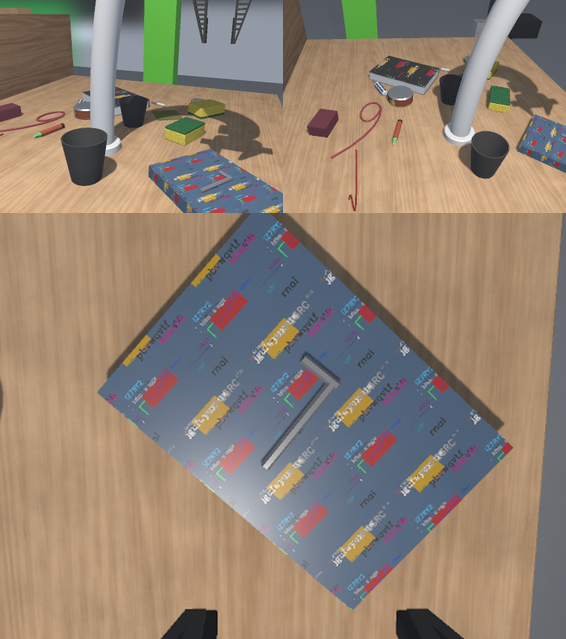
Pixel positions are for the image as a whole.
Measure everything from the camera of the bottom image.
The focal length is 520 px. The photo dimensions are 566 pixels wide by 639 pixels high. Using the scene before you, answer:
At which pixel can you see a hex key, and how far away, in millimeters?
[307,412], 353 millimeters

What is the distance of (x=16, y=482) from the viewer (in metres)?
0.38

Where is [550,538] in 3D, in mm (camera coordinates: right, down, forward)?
(653, 273, 1302)

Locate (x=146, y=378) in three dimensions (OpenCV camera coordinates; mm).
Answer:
(-93, -32, 348)

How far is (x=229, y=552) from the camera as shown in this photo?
1.323 feet

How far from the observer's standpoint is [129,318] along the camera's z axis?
0.37 meters

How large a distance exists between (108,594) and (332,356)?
0.25 meters

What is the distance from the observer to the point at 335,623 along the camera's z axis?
420mm

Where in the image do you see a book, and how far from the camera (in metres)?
(259, 386), 0.354 metres

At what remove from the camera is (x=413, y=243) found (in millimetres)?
369

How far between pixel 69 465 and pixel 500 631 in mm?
365

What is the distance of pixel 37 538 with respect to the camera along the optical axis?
1.284ft

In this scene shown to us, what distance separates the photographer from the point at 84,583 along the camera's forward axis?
400 mm

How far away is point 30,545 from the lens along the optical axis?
39.2 centimetres
